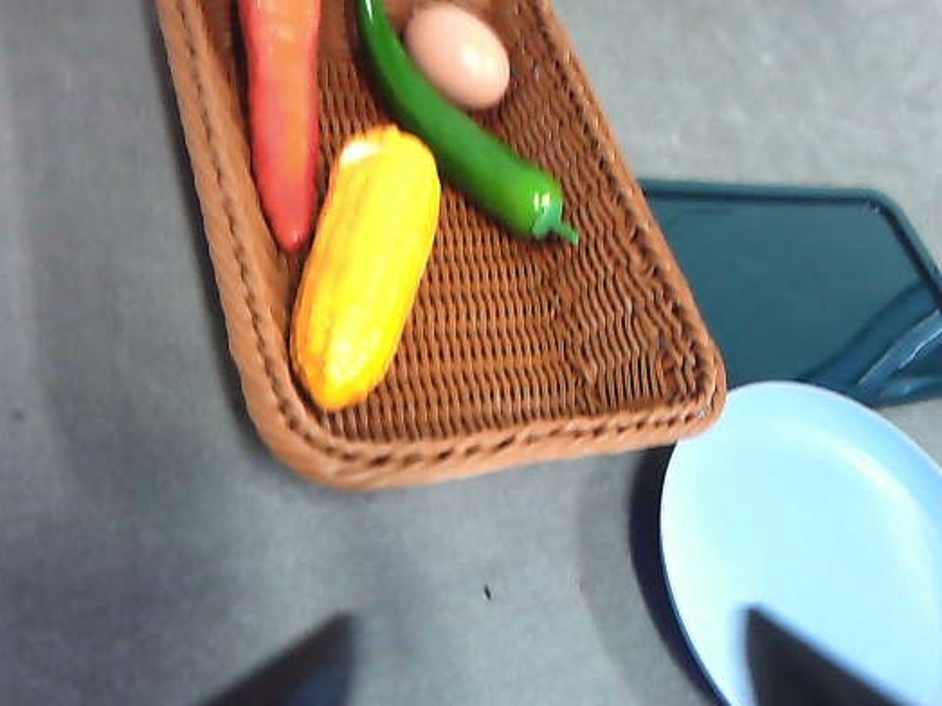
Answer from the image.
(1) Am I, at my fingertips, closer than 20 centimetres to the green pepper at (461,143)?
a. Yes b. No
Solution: b
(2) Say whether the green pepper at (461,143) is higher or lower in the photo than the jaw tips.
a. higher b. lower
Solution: a
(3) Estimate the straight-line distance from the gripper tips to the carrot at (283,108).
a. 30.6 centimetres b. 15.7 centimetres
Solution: a
